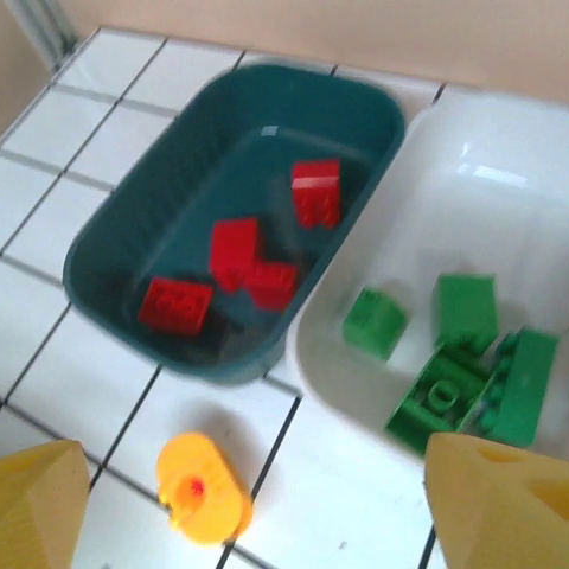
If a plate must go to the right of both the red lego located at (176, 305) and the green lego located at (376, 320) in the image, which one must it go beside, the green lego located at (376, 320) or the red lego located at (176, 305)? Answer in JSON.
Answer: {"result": "the green lego"}
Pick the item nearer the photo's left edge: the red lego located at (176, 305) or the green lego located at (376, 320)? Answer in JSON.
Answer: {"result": "the red lego"}
